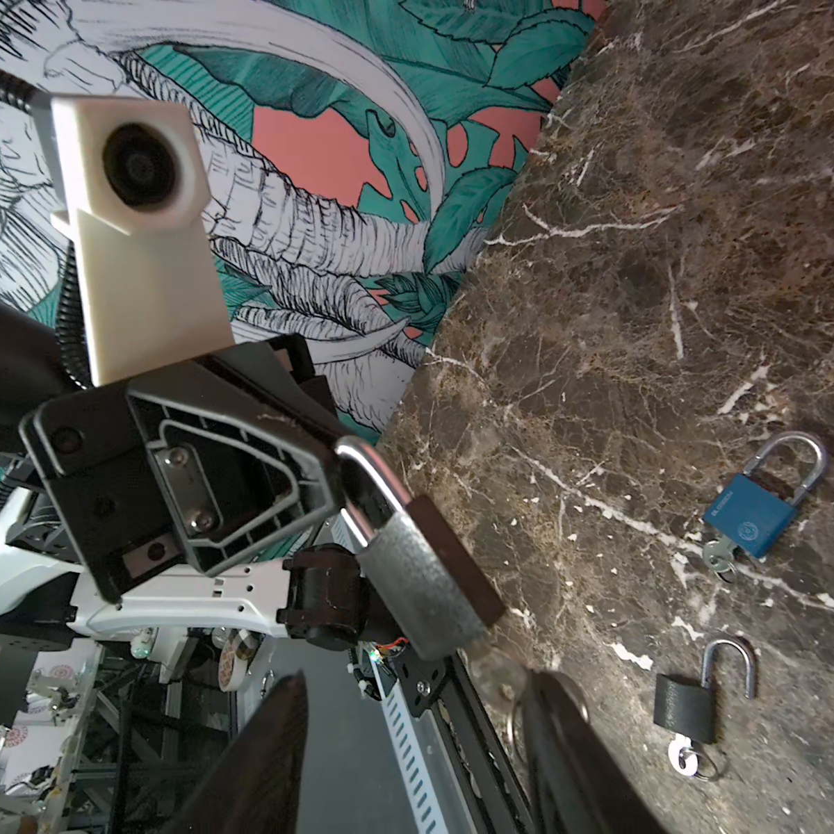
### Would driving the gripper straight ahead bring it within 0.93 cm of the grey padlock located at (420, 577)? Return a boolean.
False

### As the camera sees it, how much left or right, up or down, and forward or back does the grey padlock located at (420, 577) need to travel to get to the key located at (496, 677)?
Right: 7.4 cm, then down: 17.6 cm, then forward: 32.0 cm.

